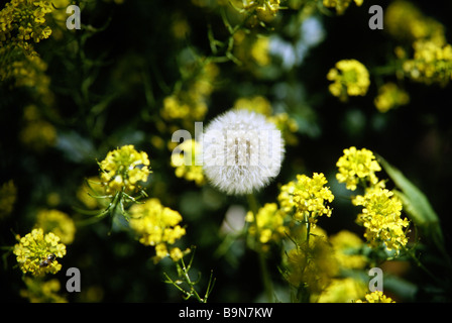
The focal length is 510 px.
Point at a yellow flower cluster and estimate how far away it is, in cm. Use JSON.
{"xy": [373, 200], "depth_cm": 25.6}
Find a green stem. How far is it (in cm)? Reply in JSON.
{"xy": [260, 251], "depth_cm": 28.7}
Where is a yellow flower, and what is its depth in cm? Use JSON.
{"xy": [157, 228], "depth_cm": 24.3}
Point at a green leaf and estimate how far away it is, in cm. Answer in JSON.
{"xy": [416, 206], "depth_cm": 28.7}
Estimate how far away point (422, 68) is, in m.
0.336
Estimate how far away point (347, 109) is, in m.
0.381
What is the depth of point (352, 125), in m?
0.373
